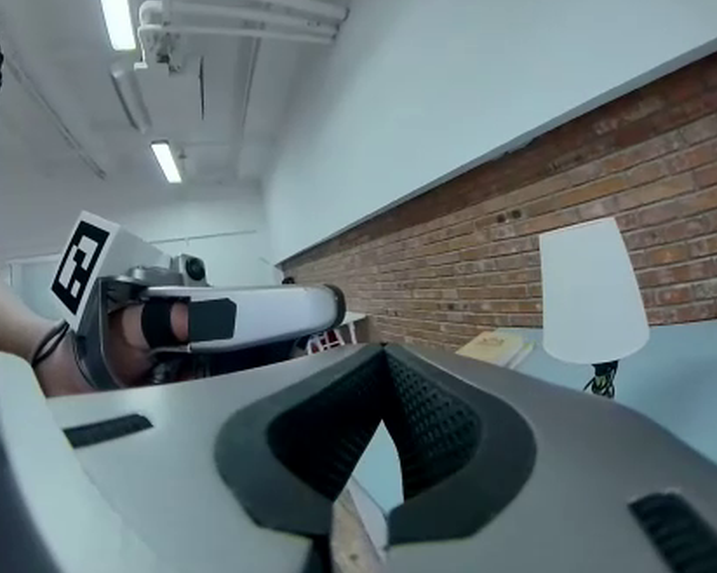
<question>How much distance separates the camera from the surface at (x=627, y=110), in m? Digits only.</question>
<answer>0.397</answer>
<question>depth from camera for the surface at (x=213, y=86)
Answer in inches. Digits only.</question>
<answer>86.5</answer>
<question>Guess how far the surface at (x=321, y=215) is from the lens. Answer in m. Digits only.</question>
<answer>2.187</answer>
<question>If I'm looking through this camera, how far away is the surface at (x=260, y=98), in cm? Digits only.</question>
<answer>248.6</answer>
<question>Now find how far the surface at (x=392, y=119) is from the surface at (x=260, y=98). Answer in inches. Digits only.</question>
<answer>91.6</answer>
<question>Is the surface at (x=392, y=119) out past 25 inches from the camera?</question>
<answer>Yep.</answer>
